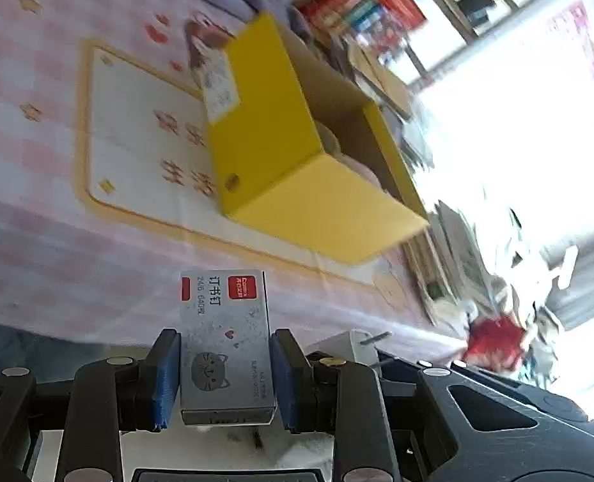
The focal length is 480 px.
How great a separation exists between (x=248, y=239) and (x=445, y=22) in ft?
3.332

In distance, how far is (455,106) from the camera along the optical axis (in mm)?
1644

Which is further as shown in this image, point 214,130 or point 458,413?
point 214,130

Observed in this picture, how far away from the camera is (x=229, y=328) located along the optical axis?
0.130 metres

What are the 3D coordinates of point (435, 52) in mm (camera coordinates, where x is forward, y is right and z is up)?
(1106, 361, 467)

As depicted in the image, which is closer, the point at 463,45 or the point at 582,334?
the point at 463,45

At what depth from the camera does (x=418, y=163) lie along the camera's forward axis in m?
1.013

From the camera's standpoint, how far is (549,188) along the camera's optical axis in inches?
93.71

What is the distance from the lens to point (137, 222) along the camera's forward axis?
0.352 m

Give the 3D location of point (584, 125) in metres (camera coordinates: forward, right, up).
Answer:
(1.939, 1.390, 0.526)

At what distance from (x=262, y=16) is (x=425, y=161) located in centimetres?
59.4

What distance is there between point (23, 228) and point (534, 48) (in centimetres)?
171.3

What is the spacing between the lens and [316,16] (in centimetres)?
96.1

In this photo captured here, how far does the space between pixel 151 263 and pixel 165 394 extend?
27.4cm

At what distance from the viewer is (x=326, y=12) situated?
3.171 ft

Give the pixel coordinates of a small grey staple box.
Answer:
(226, 347)

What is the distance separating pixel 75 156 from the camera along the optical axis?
12.95 inches

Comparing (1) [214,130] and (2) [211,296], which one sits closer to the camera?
(2) [211,296]
